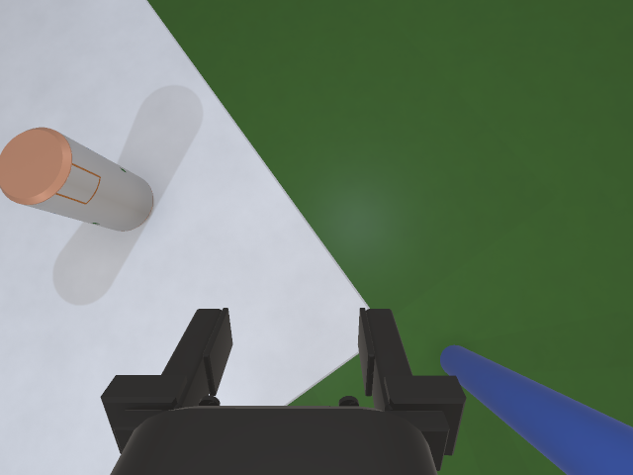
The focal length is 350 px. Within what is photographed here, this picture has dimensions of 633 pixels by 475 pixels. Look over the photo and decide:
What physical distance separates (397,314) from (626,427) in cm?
68.8

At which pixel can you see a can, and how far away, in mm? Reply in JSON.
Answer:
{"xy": [72, 181], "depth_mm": 280}

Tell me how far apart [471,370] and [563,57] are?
1.066m

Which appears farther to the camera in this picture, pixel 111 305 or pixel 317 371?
pixel 111 305

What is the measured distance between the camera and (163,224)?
386mm

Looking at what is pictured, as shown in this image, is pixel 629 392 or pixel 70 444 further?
pixel 629 392

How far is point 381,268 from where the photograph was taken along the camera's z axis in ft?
3.561

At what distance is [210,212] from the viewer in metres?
0.382

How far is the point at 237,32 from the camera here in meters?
1.293

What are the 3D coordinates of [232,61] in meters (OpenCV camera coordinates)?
(-0.308, -0.648, 1.274)

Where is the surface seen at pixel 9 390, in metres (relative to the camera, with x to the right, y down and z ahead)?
(-0.332, 0.165, 0.374)

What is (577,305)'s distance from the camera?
100.4cm

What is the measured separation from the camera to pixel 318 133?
1.187 m

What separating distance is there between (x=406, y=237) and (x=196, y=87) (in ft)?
2.703

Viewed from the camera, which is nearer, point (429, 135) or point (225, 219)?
point (225, 219)

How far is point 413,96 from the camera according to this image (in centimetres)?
117.0

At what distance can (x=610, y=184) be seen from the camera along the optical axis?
1.050 m

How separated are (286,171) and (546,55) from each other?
0.942 metres
